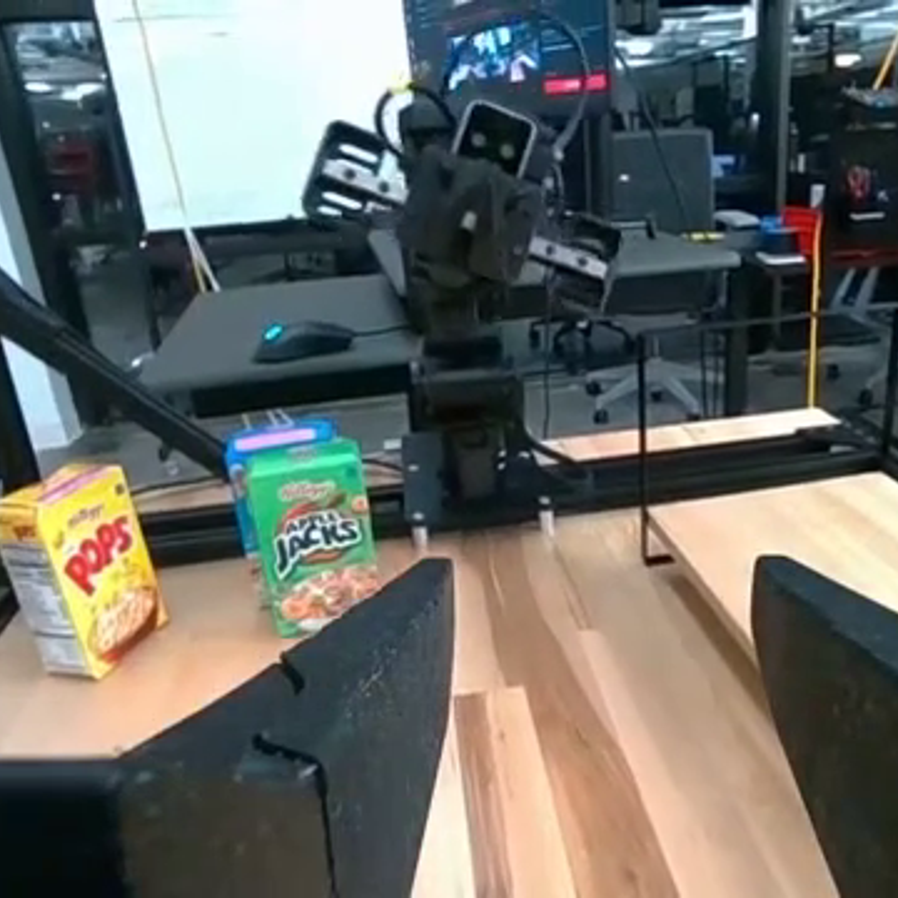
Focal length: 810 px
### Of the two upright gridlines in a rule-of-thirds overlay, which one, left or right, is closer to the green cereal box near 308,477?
left

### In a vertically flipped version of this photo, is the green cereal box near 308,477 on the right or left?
left

